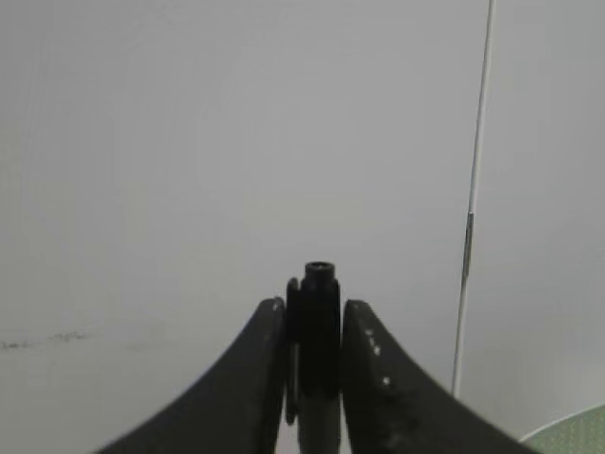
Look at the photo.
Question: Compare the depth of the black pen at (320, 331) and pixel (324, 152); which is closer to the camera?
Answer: The black pen at (320, 331).

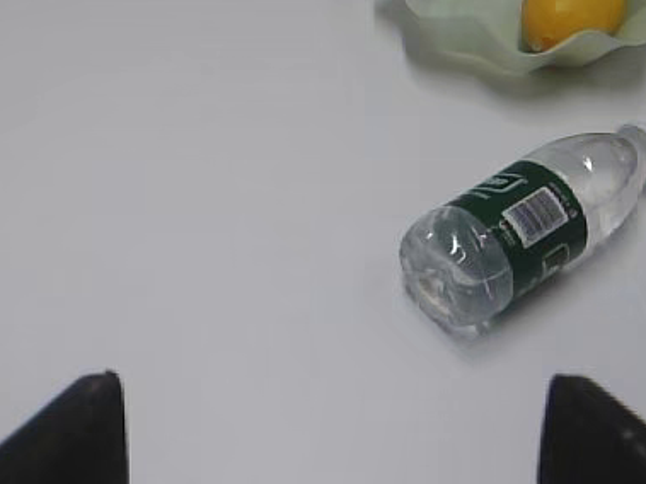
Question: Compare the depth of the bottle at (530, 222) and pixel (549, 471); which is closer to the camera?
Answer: Pixel (549, 471).

